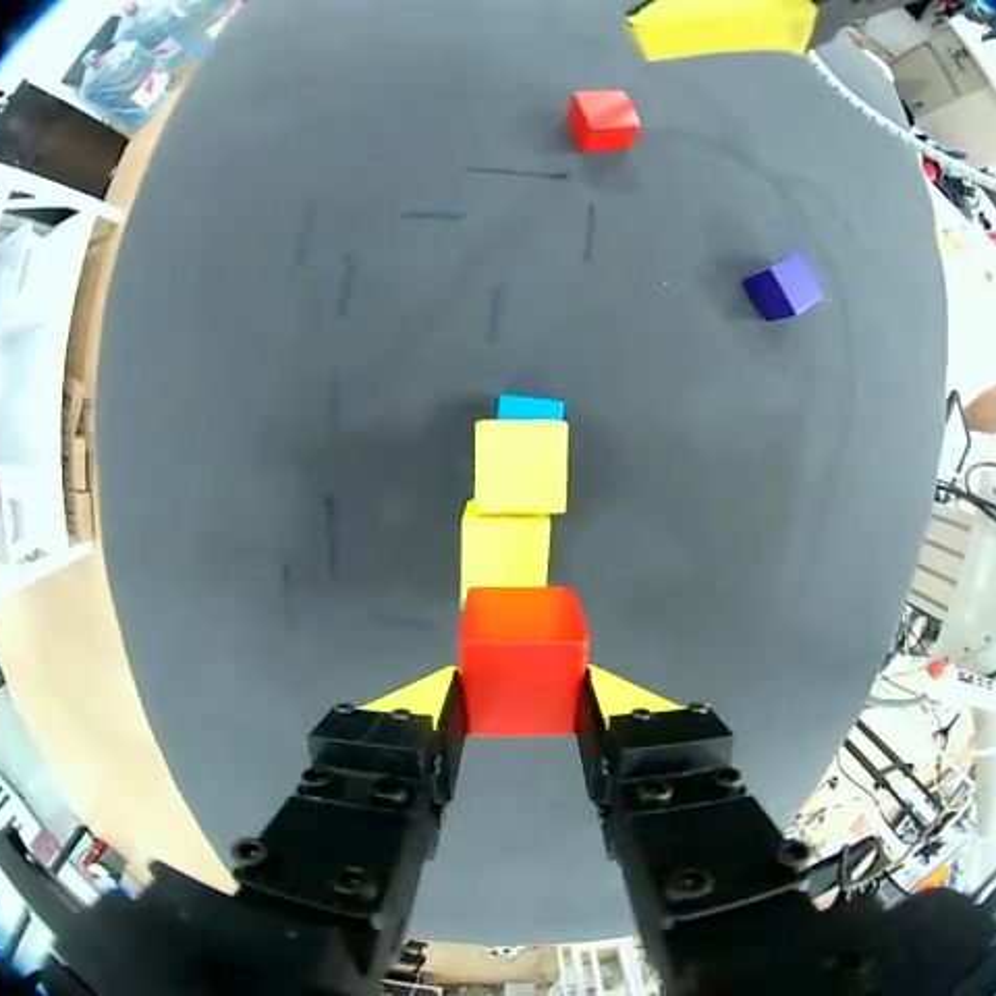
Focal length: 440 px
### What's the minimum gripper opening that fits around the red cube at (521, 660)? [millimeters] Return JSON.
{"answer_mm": 31}

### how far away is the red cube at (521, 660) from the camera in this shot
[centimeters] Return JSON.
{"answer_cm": 10.0}

